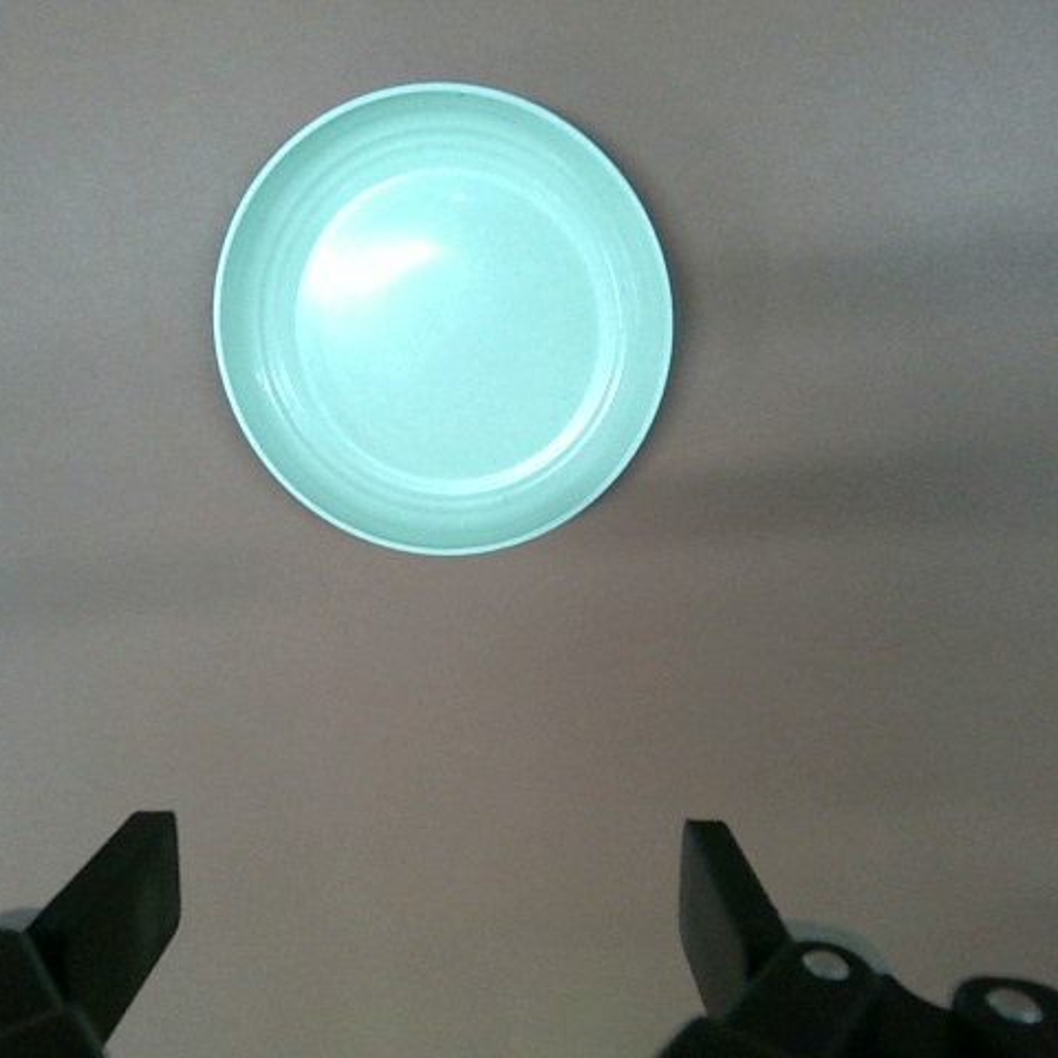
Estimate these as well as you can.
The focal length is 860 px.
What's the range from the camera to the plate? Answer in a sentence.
Measured from the camera, the plate is 38.6 centimeters away.

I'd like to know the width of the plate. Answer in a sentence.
Side to side, the width of the plate is about 19.8 centimeters.

